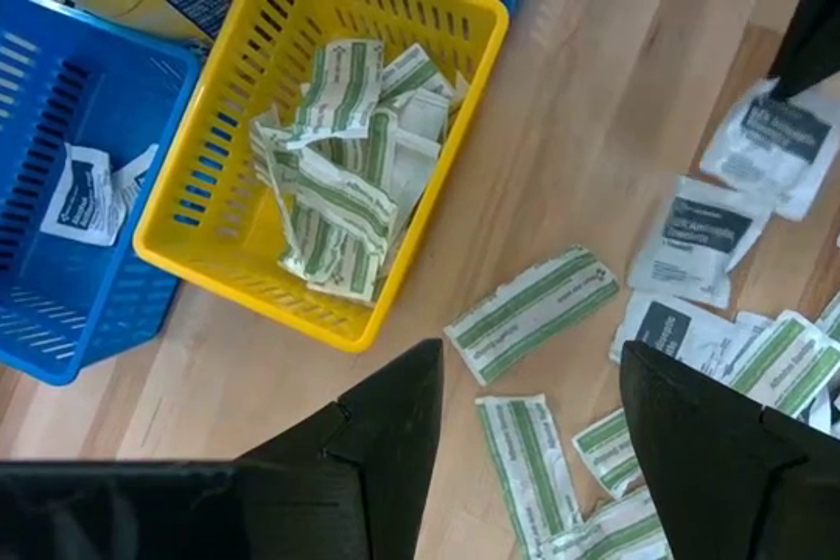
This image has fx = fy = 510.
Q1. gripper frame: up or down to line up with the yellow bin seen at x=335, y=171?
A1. It's up.

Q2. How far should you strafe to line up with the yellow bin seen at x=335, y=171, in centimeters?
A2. Looks like 7.5 cm to the left.

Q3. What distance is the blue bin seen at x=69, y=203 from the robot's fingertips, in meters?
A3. 0.293 m, roughly.

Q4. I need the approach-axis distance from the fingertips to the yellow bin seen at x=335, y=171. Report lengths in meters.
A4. 0.113 m along the approach axis.

